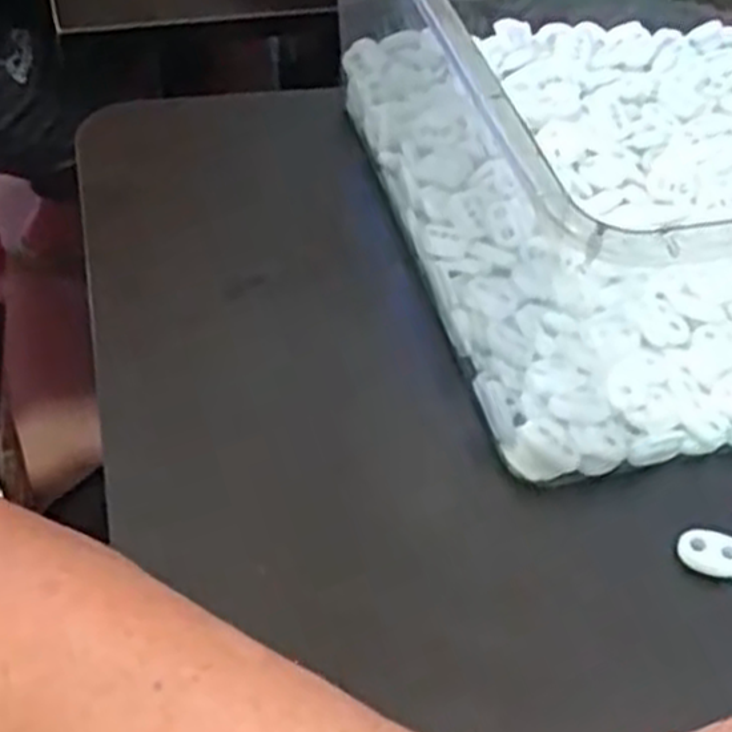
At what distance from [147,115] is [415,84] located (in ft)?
0.442

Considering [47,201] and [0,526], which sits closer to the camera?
[0,526]

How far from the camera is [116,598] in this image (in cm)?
26.8

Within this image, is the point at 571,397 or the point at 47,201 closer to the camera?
the point at 571,397

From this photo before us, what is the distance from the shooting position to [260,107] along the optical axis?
509 mm

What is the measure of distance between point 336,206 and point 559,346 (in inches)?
4.78

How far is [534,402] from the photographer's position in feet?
1.271

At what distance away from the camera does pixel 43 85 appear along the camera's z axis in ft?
2.888

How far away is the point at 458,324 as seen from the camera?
401mm

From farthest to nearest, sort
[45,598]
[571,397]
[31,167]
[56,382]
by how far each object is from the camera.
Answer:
[56,382]
[31,167]
[571,397]
[45,598]

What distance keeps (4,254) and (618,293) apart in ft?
4.077

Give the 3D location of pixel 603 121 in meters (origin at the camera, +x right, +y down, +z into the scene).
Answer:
(0.116, -0.120, 0.491)

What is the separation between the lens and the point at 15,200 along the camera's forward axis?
4.534 ft

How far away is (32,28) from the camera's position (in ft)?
2.856

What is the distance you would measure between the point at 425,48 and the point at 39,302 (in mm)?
1179

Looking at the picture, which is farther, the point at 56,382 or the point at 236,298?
the point at 56,382

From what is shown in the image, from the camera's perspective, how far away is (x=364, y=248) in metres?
0.439

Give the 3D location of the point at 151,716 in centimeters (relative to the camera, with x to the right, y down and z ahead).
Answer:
(-5.1, 8.3, 24.9)

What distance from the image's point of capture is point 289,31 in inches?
27.59

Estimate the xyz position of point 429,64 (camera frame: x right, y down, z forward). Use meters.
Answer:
(0.032, -0.151, 0.497)

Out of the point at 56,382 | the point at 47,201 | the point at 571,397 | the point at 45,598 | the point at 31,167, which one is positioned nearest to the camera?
the point at 45,598

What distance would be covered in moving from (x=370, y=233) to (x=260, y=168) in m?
0.061

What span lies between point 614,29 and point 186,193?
0.255 m
